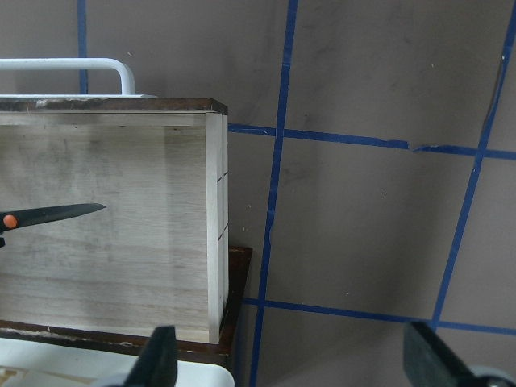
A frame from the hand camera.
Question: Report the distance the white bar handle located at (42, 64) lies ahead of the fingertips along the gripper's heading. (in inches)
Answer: Something like 6.7in.

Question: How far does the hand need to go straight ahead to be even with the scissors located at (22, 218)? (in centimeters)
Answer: Still 12.6cm.

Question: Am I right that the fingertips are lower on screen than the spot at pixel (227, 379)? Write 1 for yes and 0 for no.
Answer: 0.

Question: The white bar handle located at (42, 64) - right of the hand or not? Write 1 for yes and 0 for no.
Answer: 0

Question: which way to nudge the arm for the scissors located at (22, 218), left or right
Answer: Should be left.

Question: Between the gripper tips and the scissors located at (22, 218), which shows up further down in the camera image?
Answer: The gripper tips are further down in the camera image.

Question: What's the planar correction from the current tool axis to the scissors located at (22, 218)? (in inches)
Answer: The alignment correction needed for the scissors located at (22, 218) in gripper coordinates is 7.7in to the left and 1.1in up.

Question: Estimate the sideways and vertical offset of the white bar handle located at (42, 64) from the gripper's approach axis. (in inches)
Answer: It's 7.8in to the left and 6.0in up in the gripper's frame.

